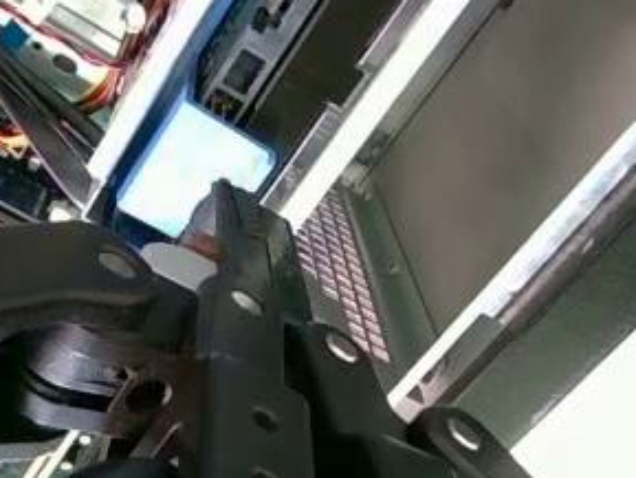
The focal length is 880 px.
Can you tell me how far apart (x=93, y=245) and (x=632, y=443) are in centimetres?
37.1

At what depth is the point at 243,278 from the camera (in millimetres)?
131

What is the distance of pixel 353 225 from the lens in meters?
0.31

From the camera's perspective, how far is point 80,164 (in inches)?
9.73

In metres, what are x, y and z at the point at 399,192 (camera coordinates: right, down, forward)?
(0.027, -0.015, 0.307)

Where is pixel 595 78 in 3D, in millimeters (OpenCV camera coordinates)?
(67, -39, 230)

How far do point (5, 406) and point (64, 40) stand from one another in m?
0.18

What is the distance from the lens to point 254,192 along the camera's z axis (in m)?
0.17

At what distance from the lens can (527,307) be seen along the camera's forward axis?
179 mm

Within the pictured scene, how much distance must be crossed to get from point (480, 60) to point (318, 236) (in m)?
0.08

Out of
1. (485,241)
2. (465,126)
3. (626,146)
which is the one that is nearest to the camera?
(626,146)

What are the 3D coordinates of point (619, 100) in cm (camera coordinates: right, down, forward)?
(6.8, -3.1, 21.6)

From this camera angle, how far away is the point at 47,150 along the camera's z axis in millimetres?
243

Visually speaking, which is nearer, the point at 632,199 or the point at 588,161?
the point at 632,199

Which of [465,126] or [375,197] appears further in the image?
[375,197]

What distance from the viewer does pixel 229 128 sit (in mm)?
170

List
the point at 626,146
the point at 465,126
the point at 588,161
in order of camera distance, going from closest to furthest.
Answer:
the point at 626,146, the point at 588,161, the point at 465,126

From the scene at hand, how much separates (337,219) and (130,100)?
0.14 meters

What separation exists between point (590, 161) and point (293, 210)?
3.01 inches

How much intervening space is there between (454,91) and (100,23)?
0.12m

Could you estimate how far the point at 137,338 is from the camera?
0.11 meters

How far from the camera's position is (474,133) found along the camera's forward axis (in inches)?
10.98

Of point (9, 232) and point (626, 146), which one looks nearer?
point (9, 232)
